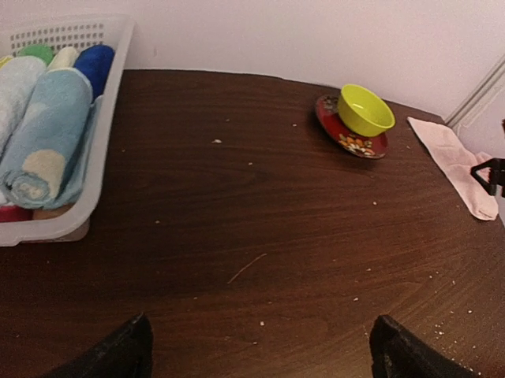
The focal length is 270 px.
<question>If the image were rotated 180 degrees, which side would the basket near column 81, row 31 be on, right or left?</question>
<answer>right</answer>
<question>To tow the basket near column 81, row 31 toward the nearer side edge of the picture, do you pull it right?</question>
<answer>no</answer>
